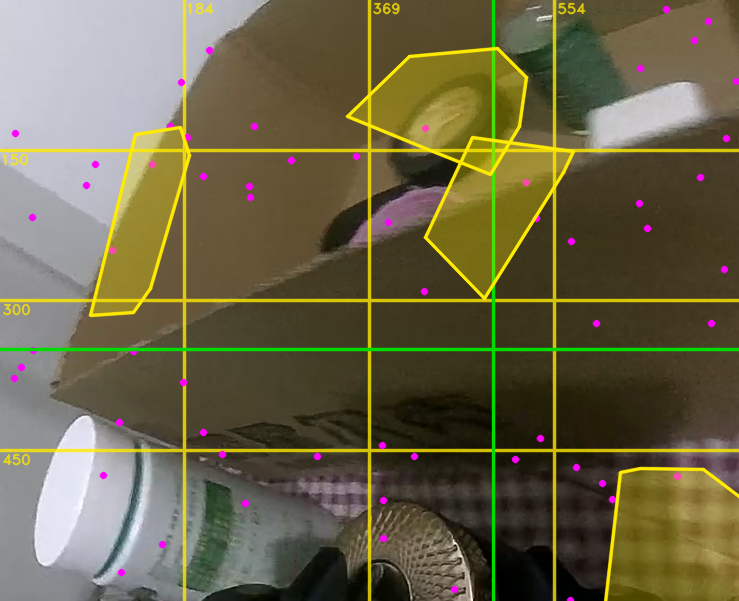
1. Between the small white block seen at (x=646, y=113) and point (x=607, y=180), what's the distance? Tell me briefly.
0.120 m
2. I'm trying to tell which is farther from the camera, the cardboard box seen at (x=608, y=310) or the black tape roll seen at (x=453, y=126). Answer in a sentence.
I think the black tape roll.
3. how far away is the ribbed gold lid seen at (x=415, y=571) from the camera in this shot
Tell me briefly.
Roughly 0.123 m from the viewpoint.
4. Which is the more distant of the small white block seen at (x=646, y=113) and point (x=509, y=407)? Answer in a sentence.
The small white block seen at (x=646, y=113) sits farther back.
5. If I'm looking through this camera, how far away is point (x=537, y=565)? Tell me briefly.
Roughly 0.109 m.
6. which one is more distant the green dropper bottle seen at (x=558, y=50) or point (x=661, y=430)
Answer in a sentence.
The farther one is the green dropper bottle seen at (x=558, y=50).
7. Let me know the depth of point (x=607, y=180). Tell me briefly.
Somewhere near 0.086 m.
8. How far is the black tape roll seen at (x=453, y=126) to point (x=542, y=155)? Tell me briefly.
Just about 0.057 m.
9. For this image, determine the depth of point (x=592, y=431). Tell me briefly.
Looks like 0.162 m.
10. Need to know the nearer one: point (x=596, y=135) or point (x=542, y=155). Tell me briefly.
Point (x=596, y=135), it seems.
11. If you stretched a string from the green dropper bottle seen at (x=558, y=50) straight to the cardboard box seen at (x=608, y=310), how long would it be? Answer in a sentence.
That's roughly 0.137 m.
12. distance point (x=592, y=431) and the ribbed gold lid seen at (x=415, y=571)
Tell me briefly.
Just about 0.068 m.
